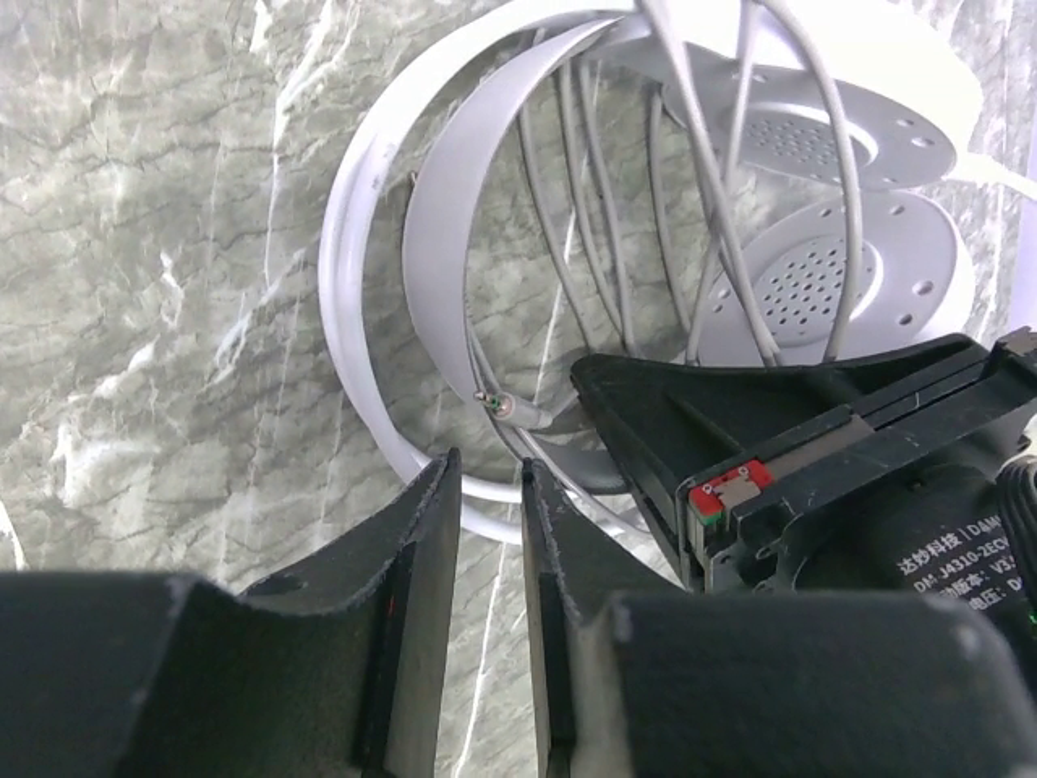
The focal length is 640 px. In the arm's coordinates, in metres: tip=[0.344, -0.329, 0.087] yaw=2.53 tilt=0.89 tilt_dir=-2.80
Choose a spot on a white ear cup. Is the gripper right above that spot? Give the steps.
White ear cup: pixel (916, 284)
Spot straight below the gripper: (491, 468)
Error right in the image ≈ 0.161 m
Error up in the image ≈ 0.042 m
Image right, in the arm's axes = (cos(yaw), sin(yaw)) = (cos(2.53), sin(2.53)) = (-0.819, 0.574)
Image up, in the arm's axes = (-sin(yaw), cos(yaw)) = (-0.574, -0.819)
Move = error right × image right + error up × image up = 0.161 × (-0.819, 0.574) + 0.042 × (-0.574, -0.819) = (-0.156, 0.058) m
New position = tip + move = (0.344, -0.329) + (-0.156, 0.058) = (0.188, -0.271) m
Distance to move = √((-0.156)² + 0.058²) = 0.166 m
Lined up (within 0.02 m)? 0.166 ≥ 0.02, so no
